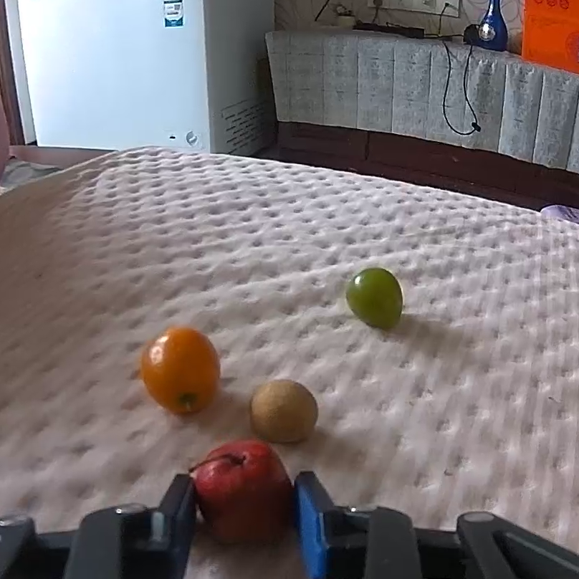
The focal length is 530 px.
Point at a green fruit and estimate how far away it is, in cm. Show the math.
Pixel: (375, 297)
Endpoints: (350, 280), (402, 314)
Span in pixels = √((402 − 350)² + (314 − 280)²) = 62 px
Real span ≈ 2.9 cm
Depth = focal length × real span / span in pixels = 530 × 2.9 / 62 = 24.8 cm
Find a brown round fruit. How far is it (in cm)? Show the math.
Pixel: (284, 421)
Endpoints: (249, 412), (318, 412)
Span in pixels = 318 − 249 = 69 px
Real span ≈ 2.5 cm
Depth = focal length × real span / span in pixels = 530 × 2.5 / 69 = 19.2 cm
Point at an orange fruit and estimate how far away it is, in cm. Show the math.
Pixel: (180, 369)
Endpoints: (155, 339), (211, 404)
Span in pixels = √((211 − 155)² + (404 − 339)²) = 86 px
Real span ≈ 3.3 cm
Depth = focal length × real span / span in pixels = 530 × 3.3 / 86 = 20.3 cm
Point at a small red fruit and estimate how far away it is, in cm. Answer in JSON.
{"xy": [242, 498], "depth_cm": 13.0}
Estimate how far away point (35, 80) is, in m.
1.744
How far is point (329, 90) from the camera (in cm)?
156.2
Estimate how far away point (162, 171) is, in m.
0.447
